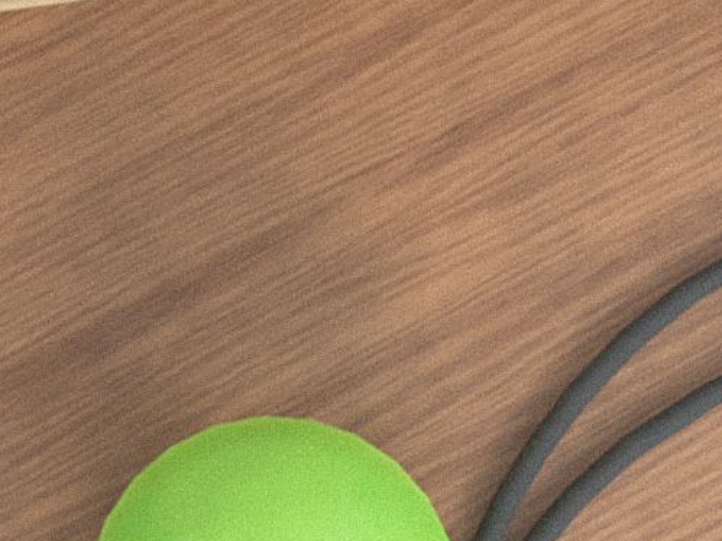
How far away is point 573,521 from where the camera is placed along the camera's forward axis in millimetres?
559

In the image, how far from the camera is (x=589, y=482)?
554 millimetres

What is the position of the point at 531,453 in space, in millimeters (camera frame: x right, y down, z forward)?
(40, 43, 554)

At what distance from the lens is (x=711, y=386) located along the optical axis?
0.559 meters

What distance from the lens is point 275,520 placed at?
484mm

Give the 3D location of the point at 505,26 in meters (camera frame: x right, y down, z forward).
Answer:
(0.035, -0.059, 0.573)

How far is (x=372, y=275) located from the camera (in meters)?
0.564

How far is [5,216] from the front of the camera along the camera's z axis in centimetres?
56.1

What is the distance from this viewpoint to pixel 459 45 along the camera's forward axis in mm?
572

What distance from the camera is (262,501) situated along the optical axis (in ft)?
1.595

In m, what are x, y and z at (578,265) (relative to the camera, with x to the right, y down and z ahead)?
(0.052, -0.001, 0.567)

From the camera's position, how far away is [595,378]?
557 mm
